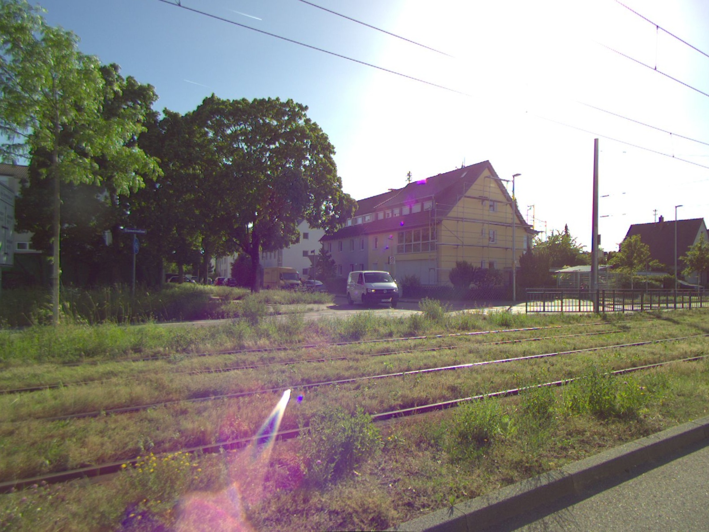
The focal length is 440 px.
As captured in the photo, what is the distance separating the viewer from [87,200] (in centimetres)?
2352

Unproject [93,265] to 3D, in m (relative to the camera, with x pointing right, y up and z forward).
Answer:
(-14.50, 0.03, 24.83)

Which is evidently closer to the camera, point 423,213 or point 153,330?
point 153,330

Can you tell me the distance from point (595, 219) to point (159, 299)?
29.4 m

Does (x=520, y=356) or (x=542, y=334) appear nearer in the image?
(x=520, y=356)

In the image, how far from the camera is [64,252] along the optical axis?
66.7 feet

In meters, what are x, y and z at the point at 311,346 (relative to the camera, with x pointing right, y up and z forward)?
(-0.83, -1.51, 8.54)

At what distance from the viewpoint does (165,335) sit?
28.3 ft

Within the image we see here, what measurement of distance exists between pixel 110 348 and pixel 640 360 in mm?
9273

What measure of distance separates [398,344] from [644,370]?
430cm

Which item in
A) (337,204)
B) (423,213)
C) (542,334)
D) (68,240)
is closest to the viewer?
(542,334)

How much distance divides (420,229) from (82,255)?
26.1 metres

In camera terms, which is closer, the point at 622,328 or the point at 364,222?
the point at 622,328

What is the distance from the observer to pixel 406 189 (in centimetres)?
4799

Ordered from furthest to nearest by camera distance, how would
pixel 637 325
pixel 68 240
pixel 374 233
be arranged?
pixel 374 233
pixel 68 240
pixel 637 325

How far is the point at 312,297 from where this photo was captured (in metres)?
26.1

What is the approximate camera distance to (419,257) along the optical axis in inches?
1565

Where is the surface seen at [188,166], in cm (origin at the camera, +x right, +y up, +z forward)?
(-841, 481, 2244)

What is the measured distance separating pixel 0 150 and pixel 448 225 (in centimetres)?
3259

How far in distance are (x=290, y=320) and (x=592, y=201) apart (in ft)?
93.2

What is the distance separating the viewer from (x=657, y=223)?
196 feet

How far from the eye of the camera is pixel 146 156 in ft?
32.0

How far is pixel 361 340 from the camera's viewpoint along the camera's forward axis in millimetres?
9278
